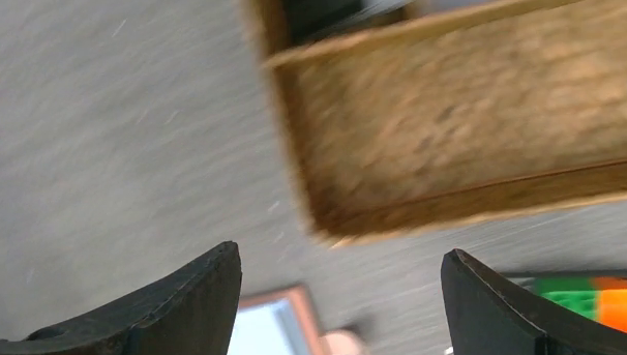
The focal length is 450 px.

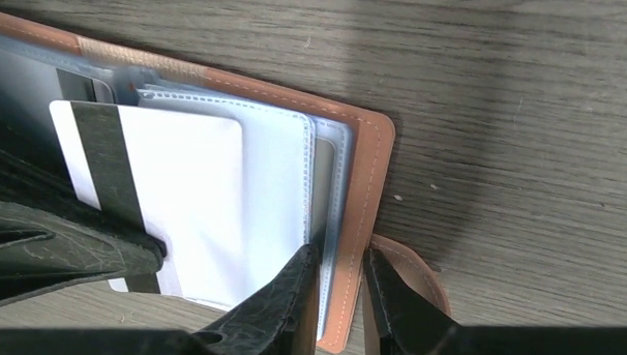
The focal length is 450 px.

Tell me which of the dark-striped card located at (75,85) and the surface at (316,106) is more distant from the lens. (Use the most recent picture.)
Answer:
the dark-striped card located at (75,85)
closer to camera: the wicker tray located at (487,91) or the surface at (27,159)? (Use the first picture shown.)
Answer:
the wicker tray located at (487,91)
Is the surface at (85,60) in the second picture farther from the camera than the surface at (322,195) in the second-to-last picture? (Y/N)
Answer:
N
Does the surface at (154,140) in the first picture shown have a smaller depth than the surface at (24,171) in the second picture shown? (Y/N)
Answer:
N
